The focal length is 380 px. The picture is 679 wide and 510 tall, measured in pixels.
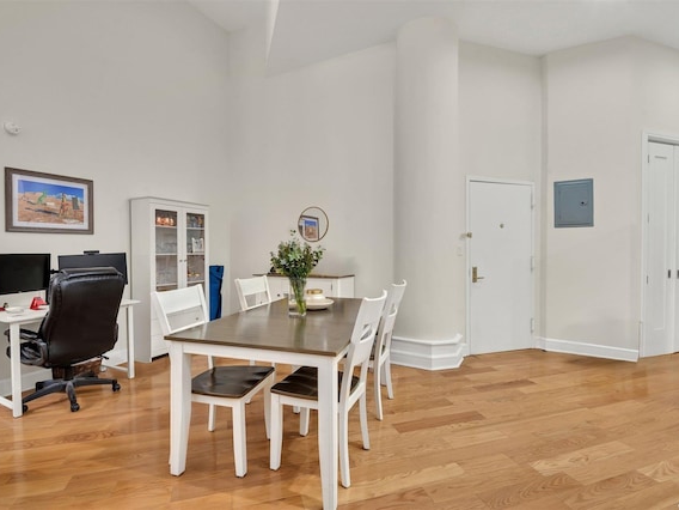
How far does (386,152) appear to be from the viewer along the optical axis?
14.1 feet

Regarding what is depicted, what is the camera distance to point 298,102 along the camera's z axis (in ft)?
15.9

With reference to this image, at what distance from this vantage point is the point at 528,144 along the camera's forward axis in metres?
4.49

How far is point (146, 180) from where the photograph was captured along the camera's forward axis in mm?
4317

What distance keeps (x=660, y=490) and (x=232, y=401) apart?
85.7 inches

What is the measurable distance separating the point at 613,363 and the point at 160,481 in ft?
14.0

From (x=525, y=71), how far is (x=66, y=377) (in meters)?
5.55

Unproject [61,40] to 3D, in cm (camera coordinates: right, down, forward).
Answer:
(-254, -196, 347)

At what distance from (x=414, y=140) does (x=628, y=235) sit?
254 centimetres

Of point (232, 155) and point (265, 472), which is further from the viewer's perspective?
point (232, 155)

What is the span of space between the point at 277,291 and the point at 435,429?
251 centimetres

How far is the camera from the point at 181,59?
4704 mm

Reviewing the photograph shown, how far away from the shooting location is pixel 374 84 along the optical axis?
4321 mm

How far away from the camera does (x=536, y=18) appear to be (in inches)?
149

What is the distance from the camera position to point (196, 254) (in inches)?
185

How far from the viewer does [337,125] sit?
458 cm

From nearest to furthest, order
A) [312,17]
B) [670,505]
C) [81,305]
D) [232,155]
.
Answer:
[670,505] < [81,305] < [312,17] < [232,155]

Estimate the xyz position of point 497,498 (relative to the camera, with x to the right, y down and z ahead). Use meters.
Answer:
(0.76, 1.17, 1.83)

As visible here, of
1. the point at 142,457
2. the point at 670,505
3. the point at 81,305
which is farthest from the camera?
the point at 81,305

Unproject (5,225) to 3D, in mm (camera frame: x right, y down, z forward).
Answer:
(-2719, -239, 3093)

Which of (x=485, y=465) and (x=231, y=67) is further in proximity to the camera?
(x=231, y=67)

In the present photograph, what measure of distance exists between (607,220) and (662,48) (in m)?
2.05

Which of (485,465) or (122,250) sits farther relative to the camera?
(122,250)
